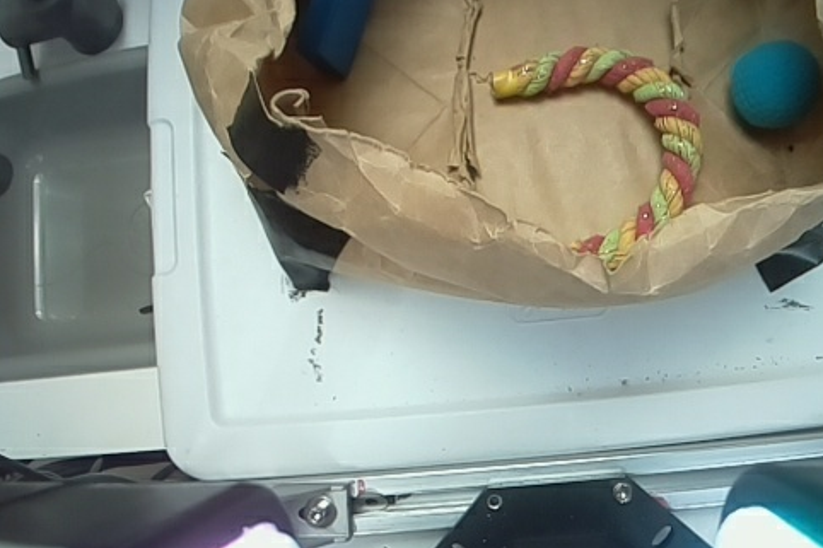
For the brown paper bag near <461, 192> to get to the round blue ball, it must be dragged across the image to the right.
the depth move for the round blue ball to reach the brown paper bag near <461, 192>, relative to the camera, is closer
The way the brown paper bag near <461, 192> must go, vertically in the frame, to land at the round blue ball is up.
